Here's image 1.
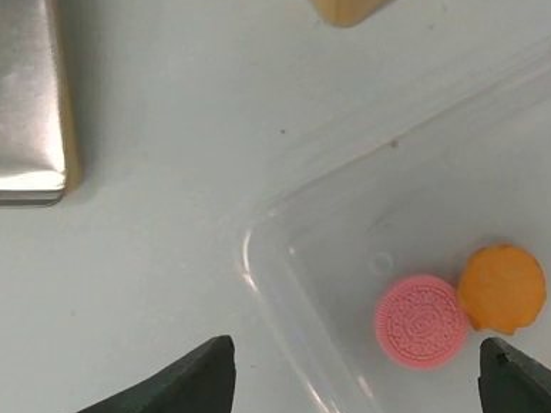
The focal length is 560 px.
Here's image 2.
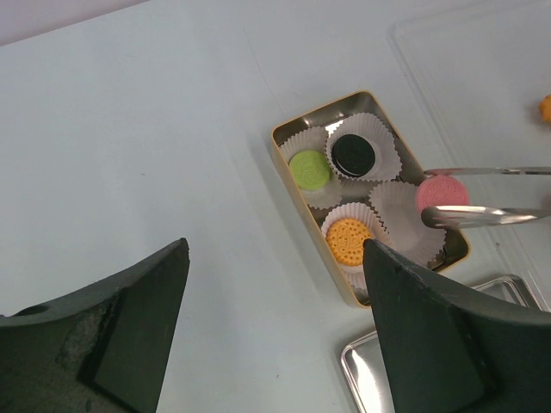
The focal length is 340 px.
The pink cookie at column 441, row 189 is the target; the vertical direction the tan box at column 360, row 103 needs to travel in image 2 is down.
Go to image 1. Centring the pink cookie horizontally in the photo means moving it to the left.
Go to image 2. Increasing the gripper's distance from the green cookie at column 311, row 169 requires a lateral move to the left.
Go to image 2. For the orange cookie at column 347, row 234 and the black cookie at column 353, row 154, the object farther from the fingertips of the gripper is the black cookie.
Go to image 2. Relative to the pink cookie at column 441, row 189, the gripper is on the left.
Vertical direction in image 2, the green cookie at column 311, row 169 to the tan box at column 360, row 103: up.
